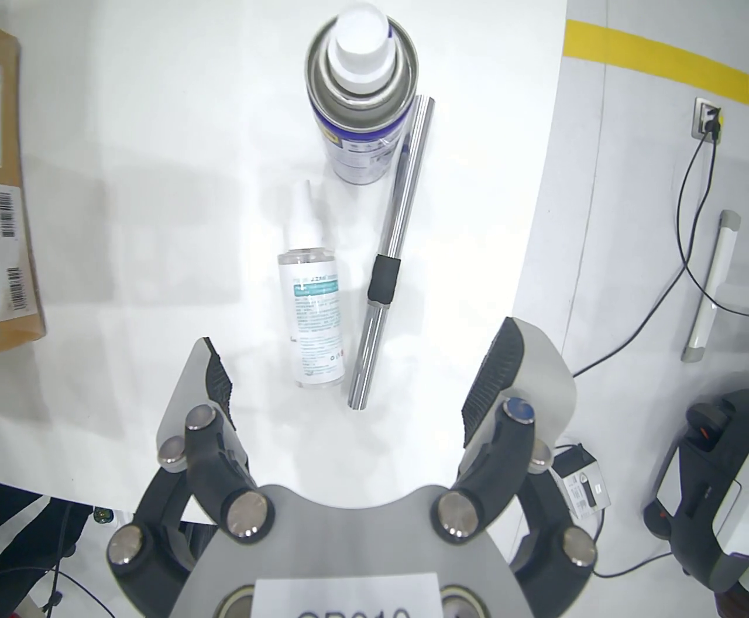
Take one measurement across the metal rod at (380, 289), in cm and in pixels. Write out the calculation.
True size ≈ 23.4 cm
Edges: (354, 409), (424, 97)
Size in pixels = √((424 - 354)² + (409 - 97)²) = 320 px
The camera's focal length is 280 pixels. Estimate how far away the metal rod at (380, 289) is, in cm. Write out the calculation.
Depth = focal length × true size / size in pixels = 280 × 23.4 / 320 = 20.5 cm
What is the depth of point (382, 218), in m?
0.211
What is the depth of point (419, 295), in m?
0.224
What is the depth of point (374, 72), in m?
0.097
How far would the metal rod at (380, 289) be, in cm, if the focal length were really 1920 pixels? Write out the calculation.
Depth = focal length × true size / size in pixels = 1920 × 23.4 / 320 = 140.4 cm
